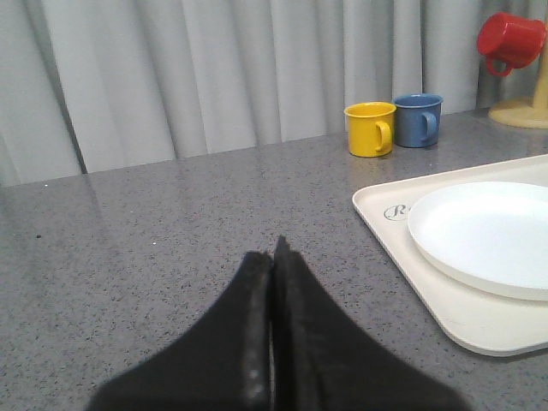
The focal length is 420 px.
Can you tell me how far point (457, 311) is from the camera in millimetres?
333

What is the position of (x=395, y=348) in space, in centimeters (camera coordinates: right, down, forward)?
(8.8, 11.9, 31.0)

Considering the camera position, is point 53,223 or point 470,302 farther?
point 53,223

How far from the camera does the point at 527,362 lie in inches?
11.21

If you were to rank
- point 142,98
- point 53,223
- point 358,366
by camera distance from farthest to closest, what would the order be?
point 142,98 > point 53,223 > point 358,366

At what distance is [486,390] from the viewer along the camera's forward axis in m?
0.27

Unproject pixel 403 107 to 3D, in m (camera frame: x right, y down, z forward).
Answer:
(0.194, -0.119, 0.636)

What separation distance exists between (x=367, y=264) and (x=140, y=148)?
478 mm

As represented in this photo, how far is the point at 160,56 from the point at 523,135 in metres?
0.59

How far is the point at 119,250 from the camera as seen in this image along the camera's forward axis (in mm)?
486

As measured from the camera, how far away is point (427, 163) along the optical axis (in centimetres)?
60.1

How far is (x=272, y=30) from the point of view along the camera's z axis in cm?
69.2

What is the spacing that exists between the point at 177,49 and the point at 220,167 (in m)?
0.20

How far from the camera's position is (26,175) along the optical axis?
2.357 feet

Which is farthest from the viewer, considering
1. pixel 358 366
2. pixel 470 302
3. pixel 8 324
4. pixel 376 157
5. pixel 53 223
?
pixel 376 157

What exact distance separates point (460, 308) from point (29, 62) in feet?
2.22

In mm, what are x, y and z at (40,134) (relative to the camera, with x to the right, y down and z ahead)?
(-385, -85, 696)

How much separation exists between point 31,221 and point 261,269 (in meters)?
0.59

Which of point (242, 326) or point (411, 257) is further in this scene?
point (411, 257)

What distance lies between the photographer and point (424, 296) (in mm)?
340

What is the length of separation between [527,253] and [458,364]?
0.489ft

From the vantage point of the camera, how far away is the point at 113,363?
13.04 inches

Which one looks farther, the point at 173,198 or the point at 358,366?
the point at 173,198
